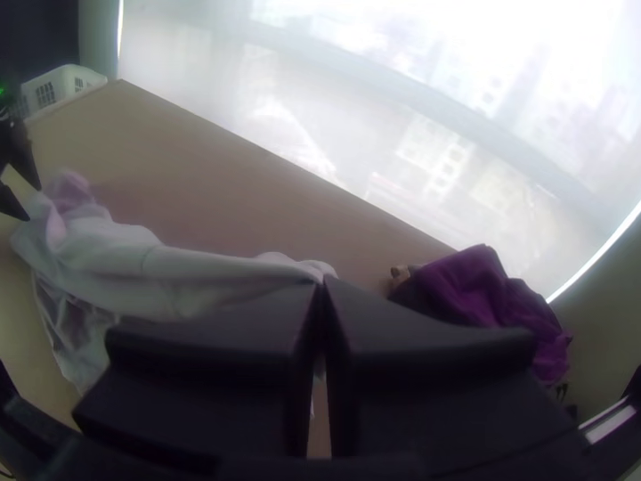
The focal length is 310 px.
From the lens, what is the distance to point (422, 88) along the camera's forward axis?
0.598m

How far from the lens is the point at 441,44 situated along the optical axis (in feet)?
1.693

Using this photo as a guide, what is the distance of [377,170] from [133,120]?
2.087 feet

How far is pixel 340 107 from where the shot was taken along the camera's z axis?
0.715m

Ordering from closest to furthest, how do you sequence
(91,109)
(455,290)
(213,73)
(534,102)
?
(455,290)
(534,102)
(91,109)
(213,73)

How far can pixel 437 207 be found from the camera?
76.7cm

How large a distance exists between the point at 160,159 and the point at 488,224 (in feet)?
2.612

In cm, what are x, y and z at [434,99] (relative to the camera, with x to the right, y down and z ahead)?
(25.8, -31.3, 60.3)

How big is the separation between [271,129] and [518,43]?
2.294 feet

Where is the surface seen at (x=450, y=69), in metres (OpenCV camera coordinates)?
(0.283, -0.361, 0.543)

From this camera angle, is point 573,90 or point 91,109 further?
point 91,109

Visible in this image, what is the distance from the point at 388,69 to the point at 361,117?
145 millimetres

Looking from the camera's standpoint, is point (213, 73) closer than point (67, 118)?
No

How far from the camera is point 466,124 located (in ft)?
1.975

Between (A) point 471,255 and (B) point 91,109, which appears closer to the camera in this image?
(A) point 471,255

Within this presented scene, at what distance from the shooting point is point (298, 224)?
52.7 centimetres

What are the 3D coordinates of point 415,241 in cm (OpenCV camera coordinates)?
(18.3, 0.5, 57.4)

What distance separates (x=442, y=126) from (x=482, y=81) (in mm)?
148

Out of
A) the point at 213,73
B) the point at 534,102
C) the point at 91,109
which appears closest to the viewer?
the point at 534,102

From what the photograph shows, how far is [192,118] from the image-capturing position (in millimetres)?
654

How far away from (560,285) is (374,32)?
2.872 ft

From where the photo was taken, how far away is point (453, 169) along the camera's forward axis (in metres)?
0.684

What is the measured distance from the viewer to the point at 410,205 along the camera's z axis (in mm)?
799
